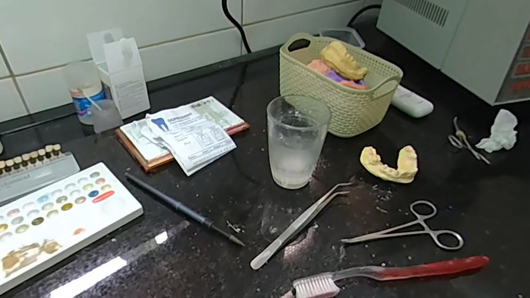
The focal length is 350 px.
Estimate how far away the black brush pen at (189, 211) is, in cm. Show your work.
Opposite edges: (125, 177), (244, 243)
Real size parallel to the image plane ~ 14.5 cm
Size in pixels = sqrt((244 - 125)**2 + (243 - 177)**2) = 136 px
Depth = focal length * real size / size in pixels = 350 * 14.5 / 136 = 37.3 cm
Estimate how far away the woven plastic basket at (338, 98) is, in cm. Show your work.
Opposite edges: (279, 53), (389, 106)
Real size parallel to the image plane ~ 18.2 cm
Size in pixels = sqrt((389 - 279)**2 + (106 - 53)**2) = 122 px
Depth = focal length * real size / size in pixels = 350 * 18.2 / 122 = 52.2 cm
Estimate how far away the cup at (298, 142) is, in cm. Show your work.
Opposite edges: (297, 95), (297, 189)
Real size parallel to the image plane ~ 10.8 cm
Size in pixels = 189 - 95 = 94 px
Depth = focal length * real size / size in pixels = 350 * 10.8 / 94 = 40.2 cm
